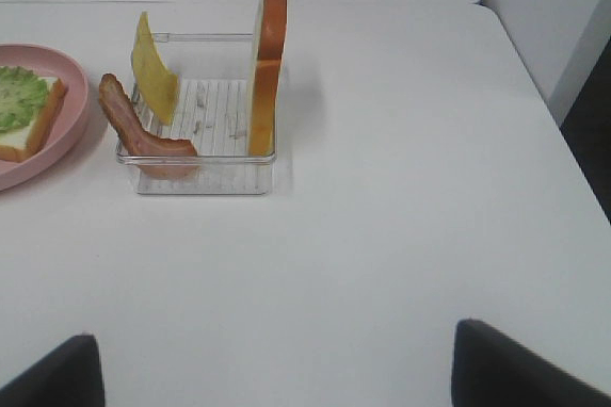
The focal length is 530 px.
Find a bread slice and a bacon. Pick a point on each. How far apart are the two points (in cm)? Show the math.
Bread slice: at (271, 20), depth: about 40.8 cm
Bacon: at (138, 141), depth: about 45.3 cm
Gap across the image: about 14.1 cm
Depth gap = 45.3 - 40.8 = 4.5 cm
Straight-line distance = sqrt(gap across the image^2 + depth gap^2) = sqrt(14.1^2 + 4.5^2) = 14.8 cm
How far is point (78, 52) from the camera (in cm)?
61.5
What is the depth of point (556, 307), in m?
0.40
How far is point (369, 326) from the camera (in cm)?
39.1
